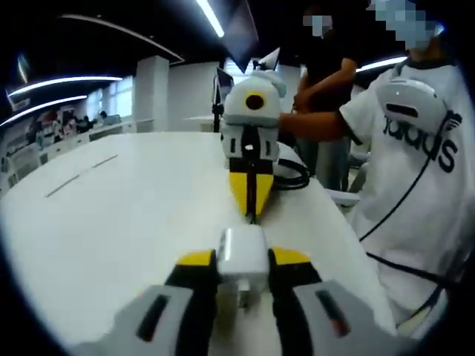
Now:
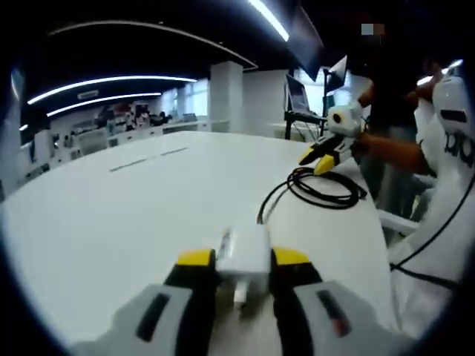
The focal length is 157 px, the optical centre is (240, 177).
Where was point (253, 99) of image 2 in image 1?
[179, 93]
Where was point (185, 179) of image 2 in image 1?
[125, 191]
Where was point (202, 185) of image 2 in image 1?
[145, 195]
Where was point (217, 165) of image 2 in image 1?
[153, 169]
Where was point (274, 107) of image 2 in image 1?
[201, 101]
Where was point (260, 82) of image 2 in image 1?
[185, 76]
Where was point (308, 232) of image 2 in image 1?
[270, 225]
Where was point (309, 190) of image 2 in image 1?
moved
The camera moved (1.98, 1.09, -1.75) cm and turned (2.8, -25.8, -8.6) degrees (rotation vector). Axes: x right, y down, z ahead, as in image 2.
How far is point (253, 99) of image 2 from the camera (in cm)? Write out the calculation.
In image 1: (179, 93)
Lens distortion: too large to triangulate
Depth: about 463.5 cm
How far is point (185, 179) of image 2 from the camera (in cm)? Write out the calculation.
In image 1: (125, 191)
Lens distortion: too large to triangulate
Depth: about 29.1 cm
